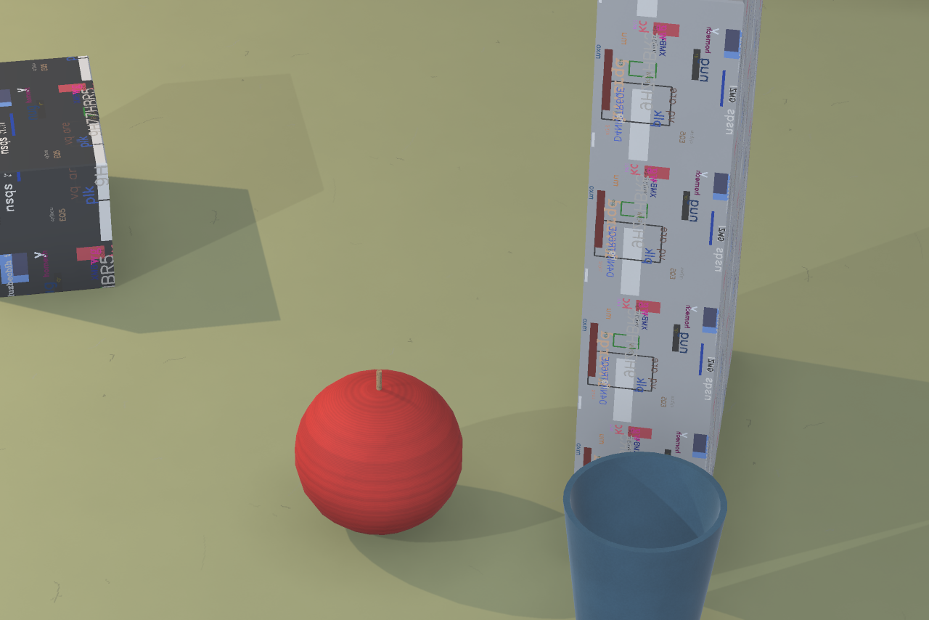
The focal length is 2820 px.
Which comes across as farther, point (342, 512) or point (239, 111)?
point (239, 111)

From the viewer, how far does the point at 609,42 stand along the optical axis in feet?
3.884

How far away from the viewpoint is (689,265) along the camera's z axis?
1.239m

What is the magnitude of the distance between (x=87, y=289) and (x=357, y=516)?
27.7 centimetres

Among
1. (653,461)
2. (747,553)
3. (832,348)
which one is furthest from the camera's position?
(832,348)

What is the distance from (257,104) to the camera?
1699 millimetres

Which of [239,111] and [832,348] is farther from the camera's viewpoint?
[239,111]

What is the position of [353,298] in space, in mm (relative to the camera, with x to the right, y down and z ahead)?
(-60, -6, 1527)

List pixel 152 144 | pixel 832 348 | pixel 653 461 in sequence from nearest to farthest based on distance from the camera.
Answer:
pixel 653 461
pixel 832 348
pixel 152 144

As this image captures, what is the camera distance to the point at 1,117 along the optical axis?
1525 millimetres

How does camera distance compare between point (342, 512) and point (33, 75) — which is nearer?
point (342, 512)

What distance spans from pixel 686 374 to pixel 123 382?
33.4cm

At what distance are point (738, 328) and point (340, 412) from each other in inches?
11.02

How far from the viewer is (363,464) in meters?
1.313

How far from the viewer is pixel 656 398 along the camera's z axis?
4.203 feet

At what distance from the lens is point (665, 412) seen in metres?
1.285

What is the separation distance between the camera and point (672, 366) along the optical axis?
49.99 inches

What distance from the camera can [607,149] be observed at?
47.75 inches

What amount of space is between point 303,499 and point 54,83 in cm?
31.7

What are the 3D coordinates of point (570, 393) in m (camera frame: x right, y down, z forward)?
(0.055, 0.043, 1.458)

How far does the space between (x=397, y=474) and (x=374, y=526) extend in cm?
3.3

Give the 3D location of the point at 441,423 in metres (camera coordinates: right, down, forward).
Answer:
(-0.011, 0.054, 1.330)

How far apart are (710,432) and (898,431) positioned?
0.566 feet
